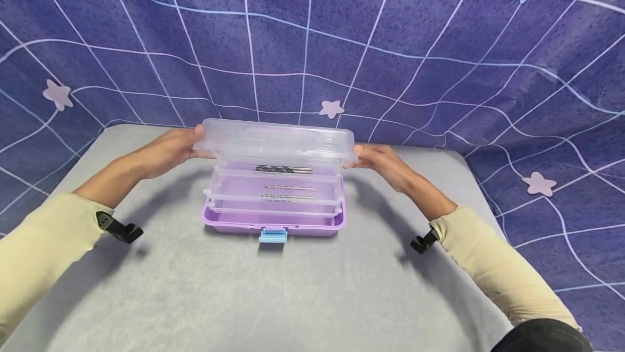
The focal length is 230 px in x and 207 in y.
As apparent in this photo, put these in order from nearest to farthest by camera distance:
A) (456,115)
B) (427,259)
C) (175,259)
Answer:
(175,259) < (427,259) < (456,115)

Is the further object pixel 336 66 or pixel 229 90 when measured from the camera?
pixel 229 90

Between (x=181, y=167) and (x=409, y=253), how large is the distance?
56.3cm

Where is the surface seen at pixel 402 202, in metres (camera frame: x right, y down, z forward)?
(0.205, 0.073, 0.569)

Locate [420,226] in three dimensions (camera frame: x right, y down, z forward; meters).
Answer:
(0.231, 0.127, 0.529)

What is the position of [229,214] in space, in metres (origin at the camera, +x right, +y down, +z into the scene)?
(-0.186, 0.090, 0.487)

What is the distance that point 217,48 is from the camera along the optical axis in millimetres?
415

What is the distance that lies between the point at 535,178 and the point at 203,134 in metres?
0.671

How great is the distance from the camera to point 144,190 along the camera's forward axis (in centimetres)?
52.1

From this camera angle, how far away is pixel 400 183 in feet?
1.383

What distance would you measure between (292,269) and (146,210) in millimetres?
333

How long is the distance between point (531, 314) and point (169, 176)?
2.279 feet

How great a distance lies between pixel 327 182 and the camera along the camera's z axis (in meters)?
0.449

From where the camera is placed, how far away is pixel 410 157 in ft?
2.218

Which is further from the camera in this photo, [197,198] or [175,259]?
[197,198]

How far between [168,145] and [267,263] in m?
0.285

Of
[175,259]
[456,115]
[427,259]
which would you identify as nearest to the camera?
[175,259]

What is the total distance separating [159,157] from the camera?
0.352 metres

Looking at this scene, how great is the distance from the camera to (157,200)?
19.87 inches

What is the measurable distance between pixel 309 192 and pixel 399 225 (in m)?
0.242

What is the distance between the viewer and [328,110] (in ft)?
1.930

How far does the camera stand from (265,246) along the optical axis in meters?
0.464
